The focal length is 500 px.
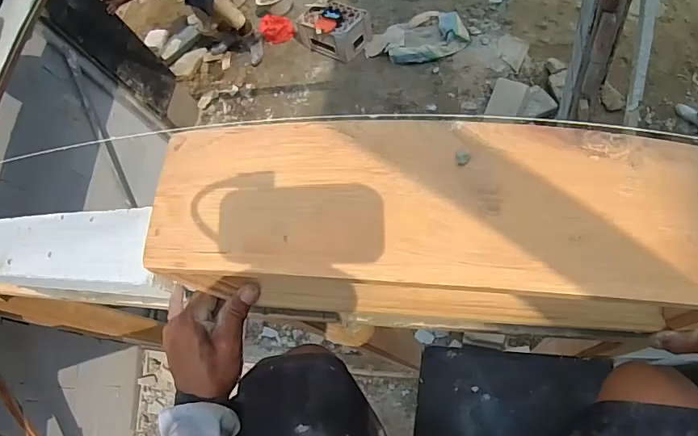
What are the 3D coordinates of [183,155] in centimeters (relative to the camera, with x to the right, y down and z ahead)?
(-12.6, -5.0, 36.4)

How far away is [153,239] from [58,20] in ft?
8.433

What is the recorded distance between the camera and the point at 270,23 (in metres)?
3.576

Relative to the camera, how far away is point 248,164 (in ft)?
1.135

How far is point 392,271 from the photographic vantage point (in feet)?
0.968

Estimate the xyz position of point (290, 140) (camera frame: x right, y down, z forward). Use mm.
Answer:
(-41, -54, 342)

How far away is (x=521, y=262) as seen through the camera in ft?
0.910

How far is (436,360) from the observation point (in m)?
0.736

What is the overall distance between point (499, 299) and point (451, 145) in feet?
0.509

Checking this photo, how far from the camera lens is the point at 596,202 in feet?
0.914

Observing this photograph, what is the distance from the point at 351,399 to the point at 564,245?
0.245 metres

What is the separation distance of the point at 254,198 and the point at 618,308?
30.7 centimetres

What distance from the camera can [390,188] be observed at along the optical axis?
0.313 metres

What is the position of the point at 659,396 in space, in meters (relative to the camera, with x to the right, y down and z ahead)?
(0.233, 0.127, 0.303)

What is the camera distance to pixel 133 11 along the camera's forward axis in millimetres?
4665

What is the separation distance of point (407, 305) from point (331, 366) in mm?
90

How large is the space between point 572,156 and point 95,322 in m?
1.916

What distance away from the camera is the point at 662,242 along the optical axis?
259 mm
